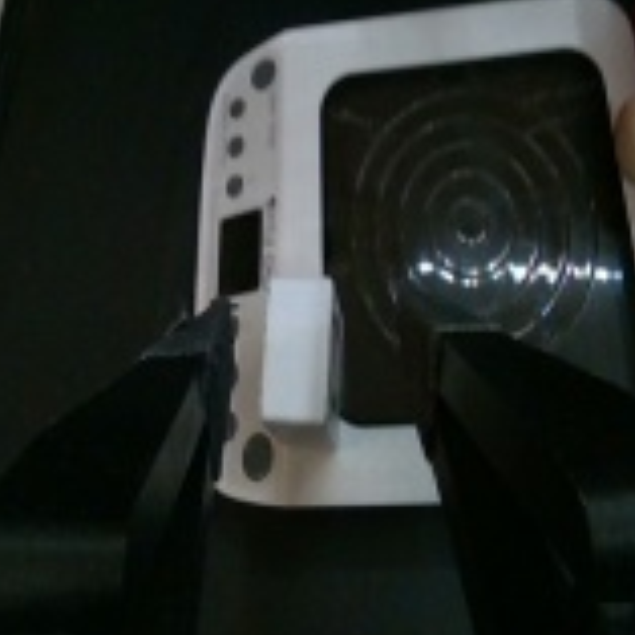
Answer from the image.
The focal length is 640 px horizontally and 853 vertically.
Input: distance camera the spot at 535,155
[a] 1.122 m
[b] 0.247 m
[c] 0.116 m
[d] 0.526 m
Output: [b]
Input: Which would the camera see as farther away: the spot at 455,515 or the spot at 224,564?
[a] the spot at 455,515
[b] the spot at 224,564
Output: [b]
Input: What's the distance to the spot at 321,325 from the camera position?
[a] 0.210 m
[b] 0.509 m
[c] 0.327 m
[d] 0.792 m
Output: [a]
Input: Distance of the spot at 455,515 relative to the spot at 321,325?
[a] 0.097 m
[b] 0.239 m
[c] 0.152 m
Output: [a]
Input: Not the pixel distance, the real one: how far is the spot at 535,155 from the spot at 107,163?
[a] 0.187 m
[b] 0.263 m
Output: [a]
